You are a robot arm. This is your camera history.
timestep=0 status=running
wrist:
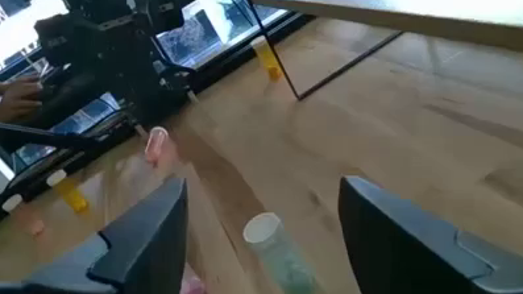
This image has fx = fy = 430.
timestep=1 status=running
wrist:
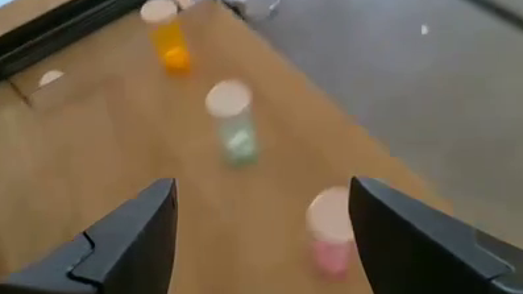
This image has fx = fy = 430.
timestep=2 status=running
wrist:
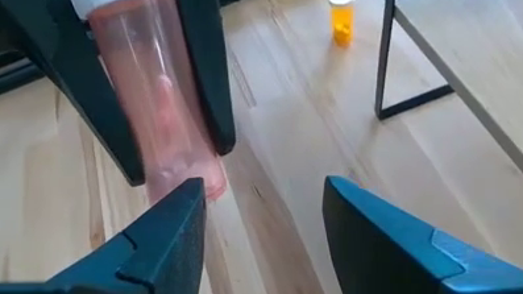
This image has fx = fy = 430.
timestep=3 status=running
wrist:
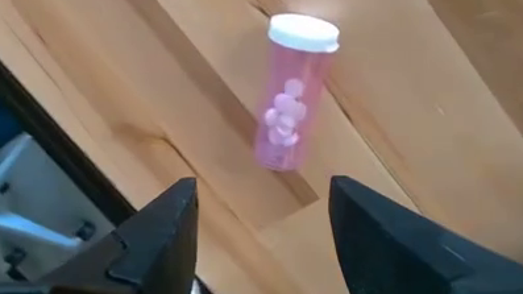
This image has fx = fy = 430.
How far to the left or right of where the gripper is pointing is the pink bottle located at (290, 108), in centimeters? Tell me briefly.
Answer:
Estimate: 1.6 cm right.
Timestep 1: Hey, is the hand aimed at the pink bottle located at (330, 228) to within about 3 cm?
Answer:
no
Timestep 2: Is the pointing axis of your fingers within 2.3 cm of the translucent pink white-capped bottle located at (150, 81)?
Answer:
no
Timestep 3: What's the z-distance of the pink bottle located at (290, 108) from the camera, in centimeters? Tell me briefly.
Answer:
The pink bottle located at (290, 108) sits about 19.2 cm away.
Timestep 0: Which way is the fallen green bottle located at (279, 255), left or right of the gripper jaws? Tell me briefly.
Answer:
Looks like right.
